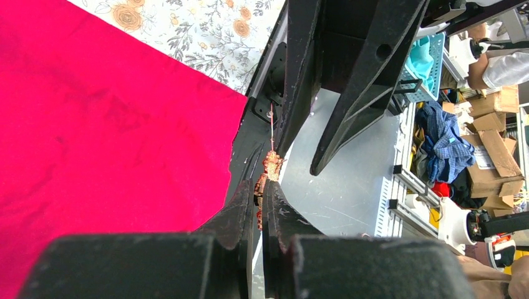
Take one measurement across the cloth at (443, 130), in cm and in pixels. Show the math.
True size ≈ 33.9 cm
Opposite edges: (438, 104), (454, 179)
Size in pixels = √((454 - 438)² + (179 - 104)²) = 77 px
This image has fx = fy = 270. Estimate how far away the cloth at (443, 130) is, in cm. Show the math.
Distance from the camera = focal length · true size / size in pixels = 270 · 33.9 / 77 = 118.9 cm
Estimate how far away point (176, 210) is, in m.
0.417
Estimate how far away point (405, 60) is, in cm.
16.7
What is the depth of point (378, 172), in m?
0.761
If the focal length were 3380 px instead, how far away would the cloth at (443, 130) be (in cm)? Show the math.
Distance from the camera = focal length · true size / size in pixels = 3380 · 33.9 / 77 = 1488.1 cm
